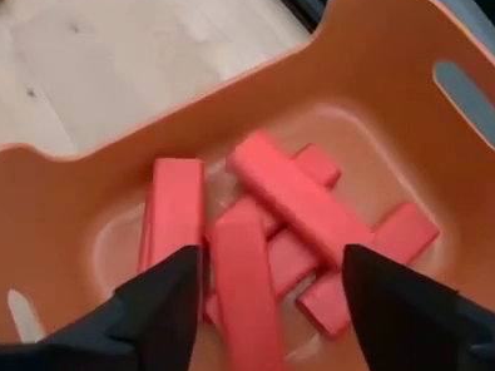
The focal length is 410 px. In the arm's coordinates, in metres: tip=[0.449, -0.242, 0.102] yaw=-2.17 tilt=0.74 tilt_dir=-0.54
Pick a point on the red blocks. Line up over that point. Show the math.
Red blocks: pixel (261, 233)
Spot straight below the gripper: (269, 293)
Offset right in the image ~ -0.004 m
Offset up in the image ~ 0.026 m
Image right, in the arm's axes = (cos(yaw), sin(yaw)) = (cos(-2.17), sin(-2.17)) = (-0.564, -0.826)
Image up, in the arm's axes = (-sin(yaw), cos(yaw)) = (0.826, -0.564)
Move = offset right * image right + offset up * image up = -0.004 * (-0.564, -0.826) + 0.026 * (0.826, -0.564) = (0.024, -0.011) m
Goal = tip + move = (0.449, -0.242) + (0.024, -0.011) = (0.473, -0.253) m
Length of the move = sqrt(0.024**2 + (-0.011)**2) = 0.026 m
Already lined up (within 0.02 m)? 0.026 >= 0.02, so no
